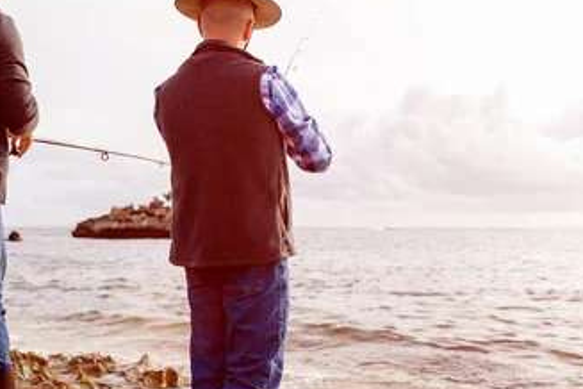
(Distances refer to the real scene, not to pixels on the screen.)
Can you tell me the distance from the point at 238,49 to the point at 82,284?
19.9 m

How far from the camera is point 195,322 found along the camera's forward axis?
328 centimetres

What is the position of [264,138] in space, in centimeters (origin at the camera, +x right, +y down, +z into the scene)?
(-11, -23, 304)

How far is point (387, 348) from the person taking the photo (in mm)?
10621

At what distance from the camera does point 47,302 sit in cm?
1738

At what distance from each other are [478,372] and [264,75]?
7.01 m

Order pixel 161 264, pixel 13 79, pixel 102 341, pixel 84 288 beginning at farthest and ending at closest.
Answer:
1. pixel 161 264
2. pixel 84 288
3. pixel 102 341
4. pixel 13 79

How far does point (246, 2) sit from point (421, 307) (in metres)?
13.4

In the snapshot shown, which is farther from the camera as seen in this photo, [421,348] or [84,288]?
[84,288]

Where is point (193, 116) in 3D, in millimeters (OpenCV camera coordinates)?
(-409, -323, 3107)

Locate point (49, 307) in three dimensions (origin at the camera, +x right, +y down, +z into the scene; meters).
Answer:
(-5.36, 2.51, 16.32)

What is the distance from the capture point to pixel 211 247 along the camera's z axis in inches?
119

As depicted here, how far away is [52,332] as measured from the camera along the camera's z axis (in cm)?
1271

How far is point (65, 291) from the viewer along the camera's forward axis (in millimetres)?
19810

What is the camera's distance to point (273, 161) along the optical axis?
3058 mm

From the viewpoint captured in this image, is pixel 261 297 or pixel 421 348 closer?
pixel 261 297

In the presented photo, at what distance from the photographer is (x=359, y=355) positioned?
1016 cm

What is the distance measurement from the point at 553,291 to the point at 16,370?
1615 cm

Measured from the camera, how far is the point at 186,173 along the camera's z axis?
123 inches

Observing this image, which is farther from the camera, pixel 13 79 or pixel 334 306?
pixel 334 306

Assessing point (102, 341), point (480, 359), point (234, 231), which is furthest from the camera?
point (102, 341)

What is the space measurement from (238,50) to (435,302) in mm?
14632

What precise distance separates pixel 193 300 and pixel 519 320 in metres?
11.5
